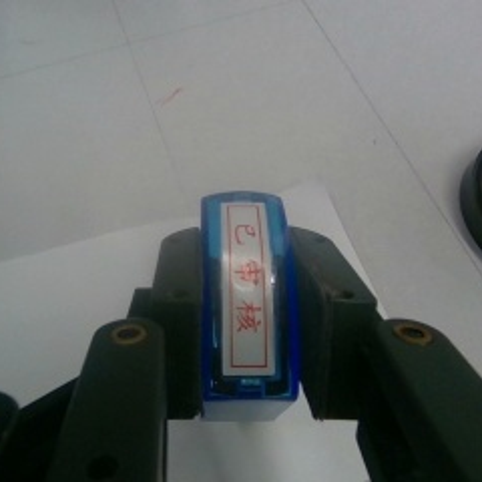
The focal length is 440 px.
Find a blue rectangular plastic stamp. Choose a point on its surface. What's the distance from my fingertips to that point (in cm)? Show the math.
Where the fingertips would meet: pixel (238, 265), depth ≈ 11.2 cm
Blue rectangular plastic stamp: pixel (250, 330), depth ≈ 8.8 cm
Forward = object depth − fingertip depth = 8.8 − 11.2 = -2.4 cm
Right of the fingertips ≈ 0.0 cm
Down from the fingertips ≈ 1.2 cm
Total distance = √(forward² + right² + down²) = √((-2.4)² + 0.0² + 1.2²) = 2.7 cm
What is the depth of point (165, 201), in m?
0.17
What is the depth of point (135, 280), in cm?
16.1
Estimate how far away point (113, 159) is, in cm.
18.5
